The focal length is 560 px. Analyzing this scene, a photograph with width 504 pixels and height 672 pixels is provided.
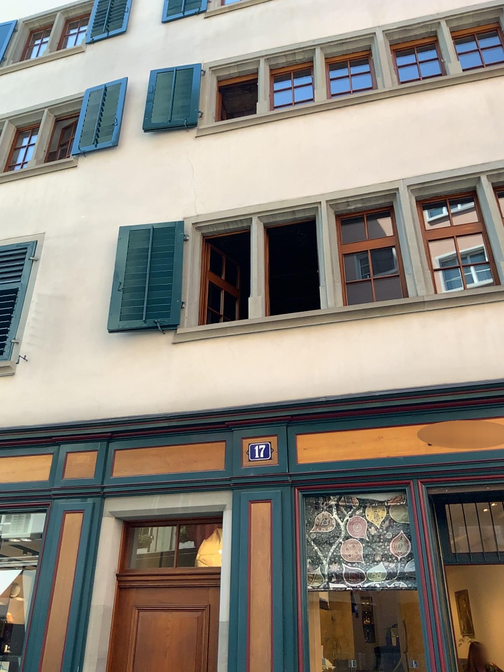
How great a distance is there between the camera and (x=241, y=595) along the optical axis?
4352 mm

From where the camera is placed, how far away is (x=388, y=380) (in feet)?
15.9

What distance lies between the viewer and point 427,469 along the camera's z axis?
14.4 feet

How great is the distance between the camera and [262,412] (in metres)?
4.88

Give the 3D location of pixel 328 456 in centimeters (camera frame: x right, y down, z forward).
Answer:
(62, 102, 465)

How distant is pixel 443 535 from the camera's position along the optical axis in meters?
4.20

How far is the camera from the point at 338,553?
443 cm

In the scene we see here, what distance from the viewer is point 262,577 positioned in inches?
171

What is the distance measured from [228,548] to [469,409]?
7.35 feet

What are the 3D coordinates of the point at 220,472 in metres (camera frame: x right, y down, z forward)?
(-0.28, 1.19, 4.85)

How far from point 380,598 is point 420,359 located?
75.7 inches

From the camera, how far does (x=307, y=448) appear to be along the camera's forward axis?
4727 millimetres

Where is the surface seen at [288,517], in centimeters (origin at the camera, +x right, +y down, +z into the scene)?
(29, 148, 455)

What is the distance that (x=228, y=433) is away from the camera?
4.93 m
